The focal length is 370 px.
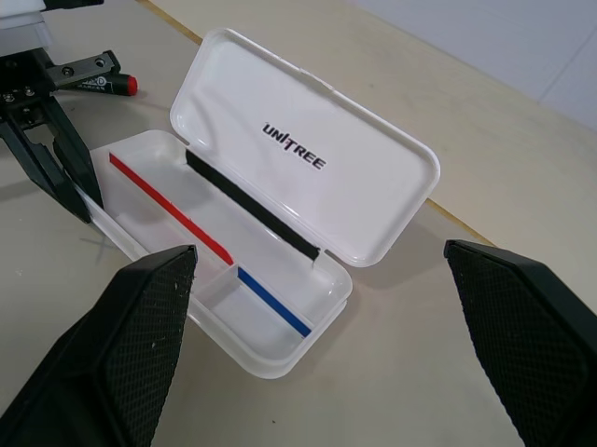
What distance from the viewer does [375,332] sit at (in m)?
0.233

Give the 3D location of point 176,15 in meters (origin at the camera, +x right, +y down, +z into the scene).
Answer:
(-0.144, -0.258, 0.449)

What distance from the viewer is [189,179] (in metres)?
0.286

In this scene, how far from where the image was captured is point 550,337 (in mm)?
62

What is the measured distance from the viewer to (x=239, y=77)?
0.890 ft

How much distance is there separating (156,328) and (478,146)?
1.452 feet

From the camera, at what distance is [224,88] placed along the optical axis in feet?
0.915

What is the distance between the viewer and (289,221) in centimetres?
25.6

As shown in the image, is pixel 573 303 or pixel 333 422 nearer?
pixel 573 303

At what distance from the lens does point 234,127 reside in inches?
11.07

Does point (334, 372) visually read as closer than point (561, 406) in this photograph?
No

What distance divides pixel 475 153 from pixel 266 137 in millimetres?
268

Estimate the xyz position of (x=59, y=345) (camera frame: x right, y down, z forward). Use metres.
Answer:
(-0.039, 0.020, 0.060)

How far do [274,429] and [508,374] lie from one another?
140mm

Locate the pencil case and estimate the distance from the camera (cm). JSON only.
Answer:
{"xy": [307, 178], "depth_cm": 25.6}

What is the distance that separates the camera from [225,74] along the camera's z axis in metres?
0.275

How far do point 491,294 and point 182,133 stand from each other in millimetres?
267

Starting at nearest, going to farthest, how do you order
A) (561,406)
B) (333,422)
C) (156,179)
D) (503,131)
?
(561,406), (333,422), (156,179), (503,131)
